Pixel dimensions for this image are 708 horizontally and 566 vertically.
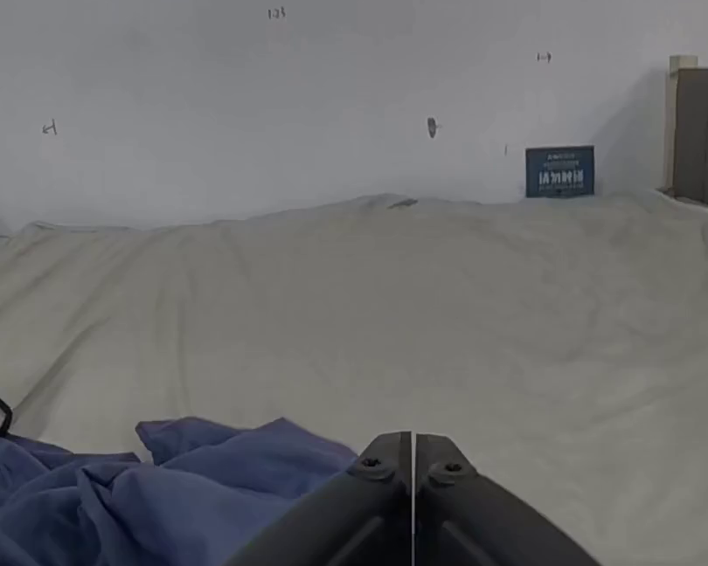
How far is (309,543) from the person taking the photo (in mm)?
73

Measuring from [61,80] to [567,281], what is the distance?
48.28 inches

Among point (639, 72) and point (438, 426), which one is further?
point (639, 72)

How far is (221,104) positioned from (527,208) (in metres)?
0.719

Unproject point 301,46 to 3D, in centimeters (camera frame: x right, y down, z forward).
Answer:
(-12.7, -51.8, 101.3)

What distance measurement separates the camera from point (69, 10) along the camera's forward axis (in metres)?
0.989

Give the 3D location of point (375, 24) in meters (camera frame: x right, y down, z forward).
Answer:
(0.037, -0.566, 0.988)

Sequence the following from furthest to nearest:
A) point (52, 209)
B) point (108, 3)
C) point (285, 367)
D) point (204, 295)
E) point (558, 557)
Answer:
point (52, 209) → point (108, 3) → point (204, 295) → point (285, 367) → point (558, 557)

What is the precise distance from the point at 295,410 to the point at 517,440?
0.191 metres

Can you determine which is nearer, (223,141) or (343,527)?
(343,527)

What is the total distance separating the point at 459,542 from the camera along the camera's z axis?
0.250 feet

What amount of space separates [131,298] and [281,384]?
1.103 ft

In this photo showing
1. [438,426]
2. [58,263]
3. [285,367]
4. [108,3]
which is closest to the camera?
[438,426]

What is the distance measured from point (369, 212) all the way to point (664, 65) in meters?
0.822

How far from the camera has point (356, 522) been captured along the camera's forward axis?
0.080m

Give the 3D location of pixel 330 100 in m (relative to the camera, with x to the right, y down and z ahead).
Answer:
(-0.057, -0.403, 1.056)

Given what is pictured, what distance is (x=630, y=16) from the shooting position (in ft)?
3.072

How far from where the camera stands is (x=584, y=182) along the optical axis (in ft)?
3.586

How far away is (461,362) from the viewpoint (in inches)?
18.80

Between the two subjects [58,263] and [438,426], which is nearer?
[438,426]

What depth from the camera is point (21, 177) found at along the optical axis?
3.791ft

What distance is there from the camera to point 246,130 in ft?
3.566

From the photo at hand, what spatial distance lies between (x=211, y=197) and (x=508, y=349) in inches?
34.18
